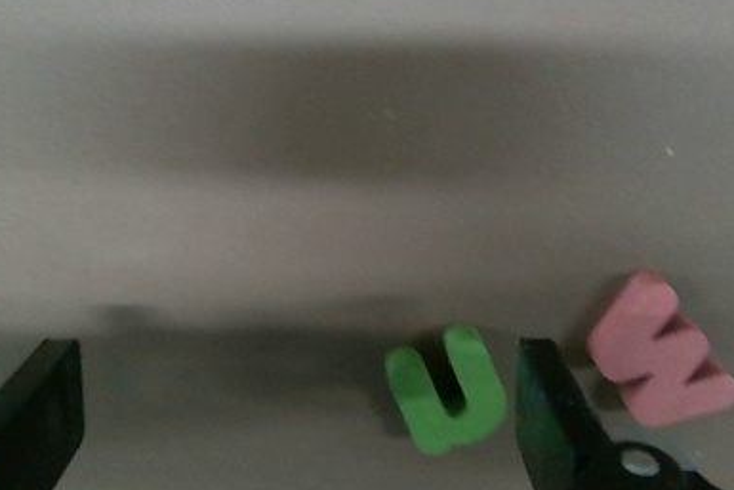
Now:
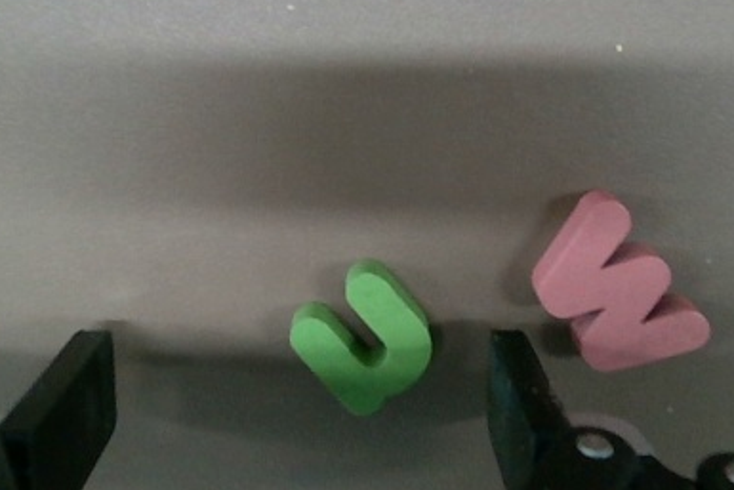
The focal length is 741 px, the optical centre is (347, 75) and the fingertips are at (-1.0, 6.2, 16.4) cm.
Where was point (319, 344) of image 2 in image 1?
[412, 386]
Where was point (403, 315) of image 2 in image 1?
[489, 379]
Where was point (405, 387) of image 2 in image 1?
[475, 438]
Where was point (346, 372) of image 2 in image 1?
[428, 416]
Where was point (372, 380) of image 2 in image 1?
[449, 427]
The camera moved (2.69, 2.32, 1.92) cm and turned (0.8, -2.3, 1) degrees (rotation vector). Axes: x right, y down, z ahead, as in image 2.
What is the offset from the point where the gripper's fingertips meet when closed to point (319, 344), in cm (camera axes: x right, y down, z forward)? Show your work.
Match in image 1: (412, 386)
Lens distortion: small
Corrected for the turn = (412, 386) rotated by (-0.8, 2.3, -1) degrees = (448, 398)
Disparity in x = 448 - 319 = 129 px
Pixels from centre = 448 - 347 = 101 px
Depth = (focal length * move right - pixels from centre * move ahead) / disparity = (741 * 2.69 - 101 * 1.92) / 129 = (1993.29 - 193.92) / 129 = 1799.37 / 129 = 13.9 cm
Right of the camera = (x - centre x) * depth / focal length = (319 - 347) * 13.9 / 741 = -0.5 cm
Down from the camera = (y - centre y) * depth / focal length = (344 - 75) * 13.9 / 741 = 5.0 cm
Offset = (right, down, depth) - fingertips = (-0.5, 5.0, 13.9) - (-1.0, 6.2, 16.4) = (0.5, -1.2, -2.5) cm
Between the fingers? maybe
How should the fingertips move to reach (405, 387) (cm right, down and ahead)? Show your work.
Match in image 1: (475, 438)
Lens distortion: small
Corrected for the turn = (475, 438) rotated by (-0.8, 2.3, -1) degrees = (513, 451)
Disparity in x = 513 - 405 = 108 px
Pixels from centre = 513 - 347 = 166 px
Depth = (focal length * move right - pixels from centre * move ahead) / disparity = (741 * 2.69 - 166 * 1.92) / 108 = (1993.29 - 318.72) / 108 = 1674.57 / 108 = 15.5 cm
Right of the camera = (x - centre x) * depth / focal length = (405 - 347) * 15.5 / 741 = 1.2 cm
Down from the camera = (y - centre y) * depth / focal length = (387 - 75) * 15.5 / 741 = 6.5 cm
Offset = (right, down, depth) - fingertips = (1.2, 6.5, 15.5) - (-1.0, 6.2, 16.4) = (2.2, 0.3, -0.9) cm
Between the fingers? maybe
